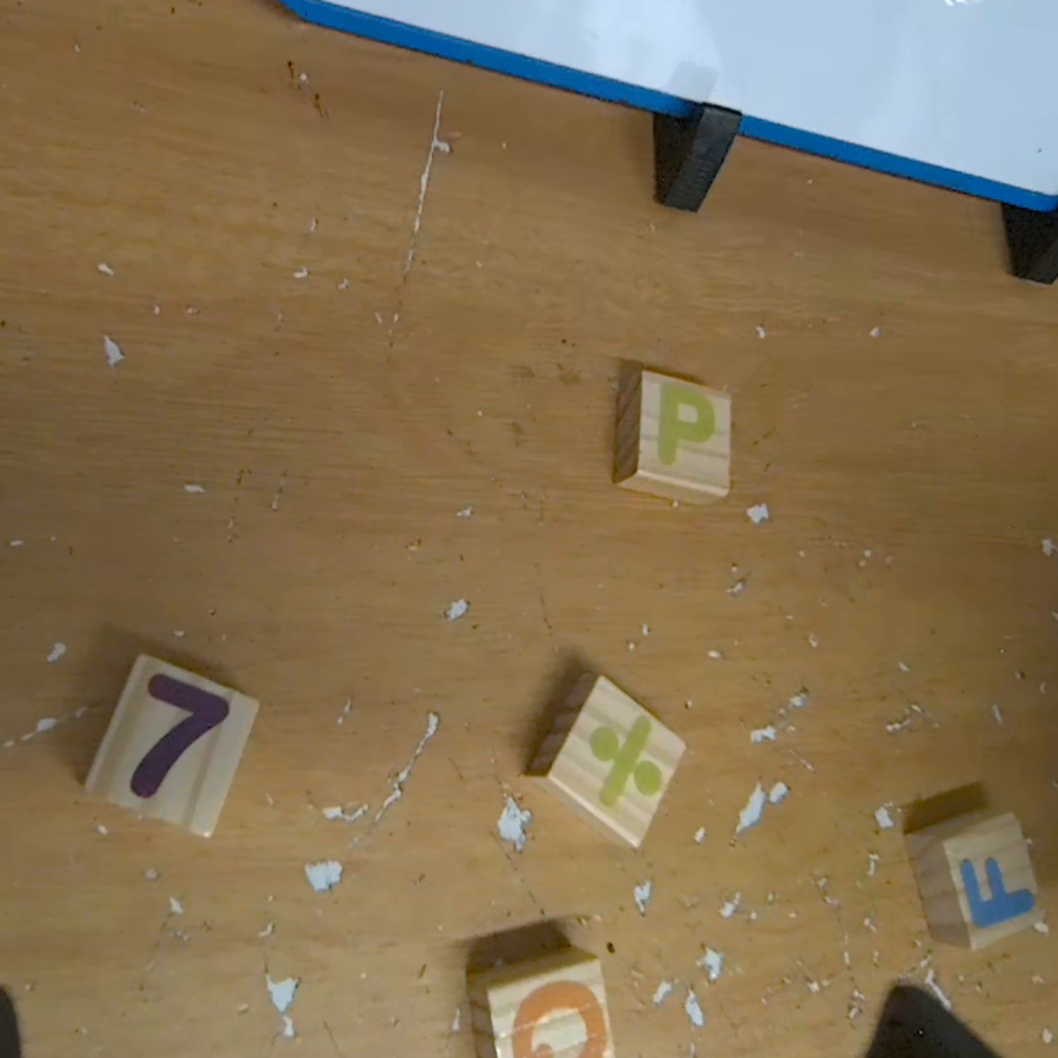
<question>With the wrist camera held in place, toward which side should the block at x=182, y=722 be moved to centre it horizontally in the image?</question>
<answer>right</answer>
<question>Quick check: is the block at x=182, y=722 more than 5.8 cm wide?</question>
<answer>no</answer>
